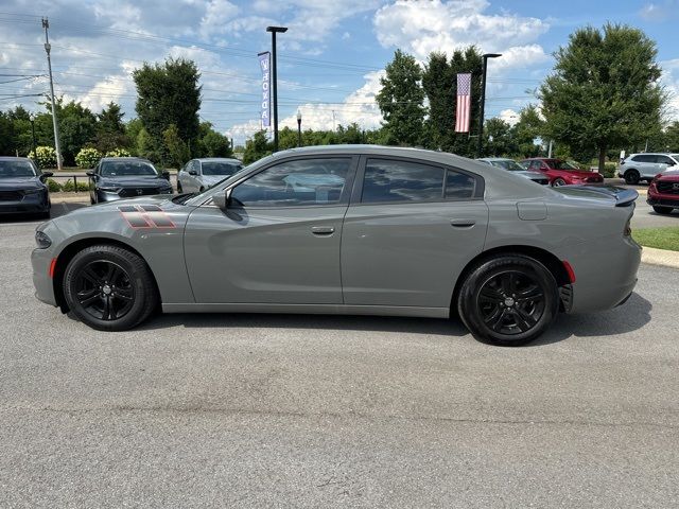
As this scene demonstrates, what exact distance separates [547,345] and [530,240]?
35.2 inches

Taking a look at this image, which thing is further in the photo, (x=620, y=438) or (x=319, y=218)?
(x=319, y=218)

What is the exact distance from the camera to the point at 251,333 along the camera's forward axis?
444 centimetres

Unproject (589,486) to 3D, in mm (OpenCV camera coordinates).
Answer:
(1176, 1092, 2482)

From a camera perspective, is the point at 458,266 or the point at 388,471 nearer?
the point at 388,471

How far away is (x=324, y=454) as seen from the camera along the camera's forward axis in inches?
107

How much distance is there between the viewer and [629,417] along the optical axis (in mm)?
3139

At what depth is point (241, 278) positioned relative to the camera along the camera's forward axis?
426 centimetres

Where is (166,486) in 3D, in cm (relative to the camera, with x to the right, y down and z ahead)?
(-80, 107, 244)

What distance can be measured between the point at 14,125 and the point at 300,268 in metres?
75.5

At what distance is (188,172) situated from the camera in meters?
16.1

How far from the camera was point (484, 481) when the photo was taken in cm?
251

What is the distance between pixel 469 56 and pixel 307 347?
46.4 m

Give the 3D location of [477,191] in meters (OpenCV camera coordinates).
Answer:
(1.11, -0.50, 4.21)

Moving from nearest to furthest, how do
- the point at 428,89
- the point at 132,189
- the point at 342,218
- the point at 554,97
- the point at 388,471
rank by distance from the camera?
the point at 388,471, the point at 342,218, the point at 132,189, the point at 554,97, the point at 428,89

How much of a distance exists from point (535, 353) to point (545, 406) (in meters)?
0.91

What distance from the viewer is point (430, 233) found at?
4.10 metres

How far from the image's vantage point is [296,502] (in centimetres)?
235

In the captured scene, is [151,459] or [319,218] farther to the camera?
[319,218]

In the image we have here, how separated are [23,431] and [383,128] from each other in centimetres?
5321

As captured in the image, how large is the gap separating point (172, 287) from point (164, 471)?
2.01 metres

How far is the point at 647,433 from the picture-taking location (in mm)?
2963

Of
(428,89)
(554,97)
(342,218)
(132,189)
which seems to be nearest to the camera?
(342,218)
